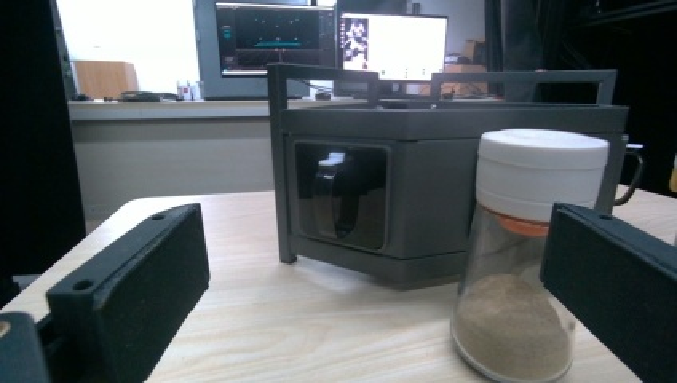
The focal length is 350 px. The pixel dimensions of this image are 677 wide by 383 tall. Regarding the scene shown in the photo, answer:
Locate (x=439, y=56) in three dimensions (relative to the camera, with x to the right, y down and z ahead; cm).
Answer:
(56.9, -74.8, 191.3)

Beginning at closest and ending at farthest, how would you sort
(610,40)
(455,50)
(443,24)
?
(610,40), (443,24), (455,50)

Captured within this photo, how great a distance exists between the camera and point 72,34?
3484 millimetres

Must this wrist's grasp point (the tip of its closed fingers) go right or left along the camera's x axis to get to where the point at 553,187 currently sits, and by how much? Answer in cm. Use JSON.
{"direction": "right", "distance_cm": 9.1}

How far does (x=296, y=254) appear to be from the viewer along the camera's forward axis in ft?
1.091

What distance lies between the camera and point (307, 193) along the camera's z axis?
0.982ft

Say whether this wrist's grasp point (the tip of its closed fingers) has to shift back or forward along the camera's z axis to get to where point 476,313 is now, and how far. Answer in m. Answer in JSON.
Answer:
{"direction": "forward", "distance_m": 0.084}

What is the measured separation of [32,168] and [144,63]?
9.866 ft

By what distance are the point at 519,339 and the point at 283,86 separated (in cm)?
24.0

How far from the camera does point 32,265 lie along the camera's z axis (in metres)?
1.156

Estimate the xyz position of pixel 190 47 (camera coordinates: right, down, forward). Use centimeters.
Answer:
(-153.7, -151.9, 362.0)

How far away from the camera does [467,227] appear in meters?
0.278

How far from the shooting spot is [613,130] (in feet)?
0.899

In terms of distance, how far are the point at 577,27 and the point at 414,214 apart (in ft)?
5.092

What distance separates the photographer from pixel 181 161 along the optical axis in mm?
1508

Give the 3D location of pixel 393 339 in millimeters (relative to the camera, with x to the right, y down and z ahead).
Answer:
(38, 98, 230)

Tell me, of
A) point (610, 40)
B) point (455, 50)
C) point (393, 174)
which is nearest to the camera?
point (393, 174)

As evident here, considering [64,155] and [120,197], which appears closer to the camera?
[64,155]

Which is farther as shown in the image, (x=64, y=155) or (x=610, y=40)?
(x=610, y=40)

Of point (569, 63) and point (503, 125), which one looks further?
point (569, 63)

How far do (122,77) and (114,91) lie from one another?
0.168m

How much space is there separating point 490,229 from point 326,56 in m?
1.837

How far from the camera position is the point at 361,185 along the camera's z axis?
270 millimetres

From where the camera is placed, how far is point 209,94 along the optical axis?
1.805 metres

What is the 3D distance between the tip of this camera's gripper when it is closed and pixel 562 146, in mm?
111

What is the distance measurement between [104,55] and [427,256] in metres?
4.368

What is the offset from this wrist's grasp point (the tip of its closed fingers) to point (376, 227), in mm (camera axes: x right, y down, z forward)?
(20, 21, 160)
